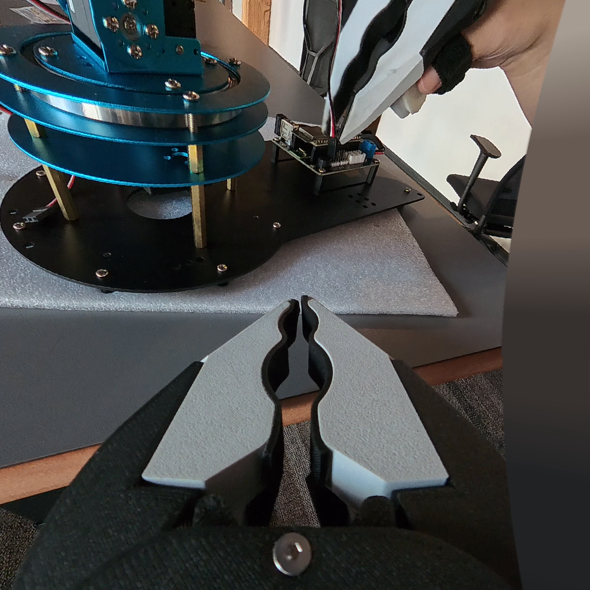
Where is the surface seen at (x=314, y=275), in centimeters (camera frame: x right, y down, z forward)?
(1.3, -1.0, 19.4)

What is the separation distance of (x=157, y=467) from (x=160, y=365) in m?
0.082

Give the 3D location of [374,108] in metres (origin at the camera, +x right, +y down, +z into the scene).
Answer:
(0.053, -0.121, 0.227)

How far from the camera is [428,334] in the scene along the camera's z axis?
0.588ft

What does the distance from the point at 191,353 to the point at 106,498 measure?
0.292 feet

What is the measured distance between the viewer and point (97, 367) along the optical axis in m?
0.134

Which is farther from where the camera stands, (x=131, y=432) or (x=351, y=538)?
(x=131, y=432)

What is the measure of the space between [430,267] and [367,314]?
0.078 meters

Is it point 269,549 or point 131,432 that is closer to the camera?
point 269,549

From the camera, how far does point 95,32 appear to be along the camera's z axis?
13.0cm

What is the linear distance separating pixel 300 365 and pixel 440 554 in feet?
0.351

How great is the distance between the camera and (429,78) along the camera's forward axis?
0.765 ft

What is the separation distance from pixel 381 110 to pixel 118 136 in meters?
0.173

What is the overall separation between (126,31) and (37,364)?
13.3cm

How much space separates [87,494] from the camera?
0.059m

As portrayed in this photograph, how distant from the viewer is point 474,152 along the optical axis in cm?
251.5

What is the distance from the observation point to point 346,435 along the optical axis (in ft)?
0.228

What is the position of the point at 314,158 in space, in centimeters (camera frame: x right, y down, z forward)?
(1.5, -9.7, 24.8)

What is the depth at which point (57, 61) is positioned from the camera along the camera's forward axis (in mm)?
142

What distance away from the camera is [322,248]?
0.705 ft
